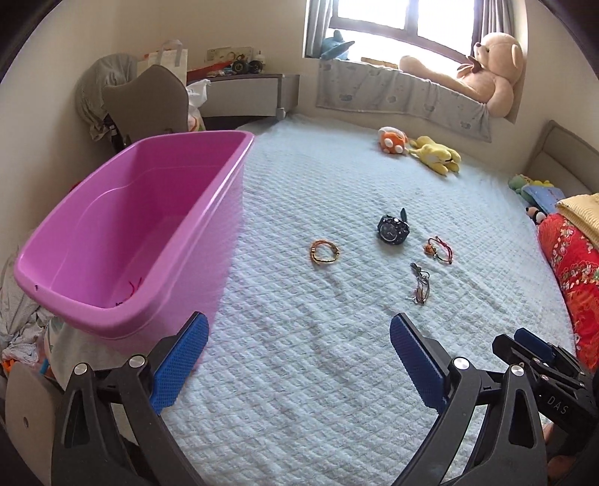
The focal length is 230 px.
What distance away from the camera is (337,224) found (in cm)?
47.5

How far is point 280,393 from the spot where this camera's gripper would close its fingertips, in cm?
17.2

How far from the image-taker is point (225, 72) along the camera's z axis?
794 millimetres

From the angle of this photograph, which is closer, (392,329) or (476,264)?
(392,329)

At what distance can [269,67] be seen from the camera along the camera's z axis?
3.362 feet

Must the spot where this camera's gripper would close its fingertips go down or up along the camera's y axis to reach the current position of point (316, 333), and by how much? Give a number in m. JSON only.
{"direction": "down", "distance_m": 0.078}

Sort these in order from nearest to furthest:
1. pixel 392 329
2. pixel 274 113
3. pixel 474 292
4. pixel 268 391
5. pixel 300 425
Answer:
pixel 392 329 < pixel 300 425 < pixel 268 391 < pixel 474 292 < pixel 274 113

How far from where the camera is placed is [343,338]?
29.8 centimetres

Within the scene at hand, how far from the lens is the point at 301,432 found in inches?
7.91

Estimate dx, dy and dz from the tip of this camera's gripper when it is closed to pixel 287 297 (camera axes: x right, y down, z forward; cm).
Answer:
(-1.8, 3.5, 20.9)

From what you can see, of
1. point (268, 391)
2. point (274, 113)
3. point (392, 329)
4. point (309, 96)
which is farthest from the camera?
point (309, 96)

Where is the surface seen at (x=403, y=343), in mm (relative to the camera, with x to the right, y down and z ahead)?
(49, 44, 94)

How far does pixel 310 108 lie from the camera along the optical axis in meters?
1.19

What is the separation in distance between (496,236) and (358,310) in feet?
1.91

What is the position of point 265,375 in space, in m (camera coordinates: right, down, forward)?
(-0.042, 0.155, 0.251)

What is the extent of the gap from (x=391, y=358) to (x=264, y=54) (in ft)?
4.92

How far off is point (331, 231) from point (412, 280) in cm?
18.7

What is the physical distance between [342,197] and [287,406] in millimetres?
471

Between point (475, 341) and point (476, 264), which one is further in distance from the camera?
point (476, 264)

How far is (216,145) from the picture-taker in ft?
1.16

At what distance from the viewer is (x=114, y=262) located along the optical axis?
0.30 m

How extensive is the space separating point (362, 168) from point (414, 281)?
460 mm

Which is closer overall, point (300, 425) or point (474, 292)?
point (300, 425)

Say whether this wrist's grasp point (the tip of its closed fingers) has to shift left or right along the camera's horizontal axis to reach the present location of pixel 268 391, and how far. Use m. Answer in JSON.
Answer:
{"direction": "left", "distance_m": 0.037}

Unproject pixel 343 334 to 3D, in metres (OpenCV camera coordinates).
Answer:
(0.061, 0.117, 0.303)

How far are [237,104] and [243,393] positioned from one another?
3.476 feet

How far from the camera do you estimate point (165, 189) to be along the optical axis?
0.40 m
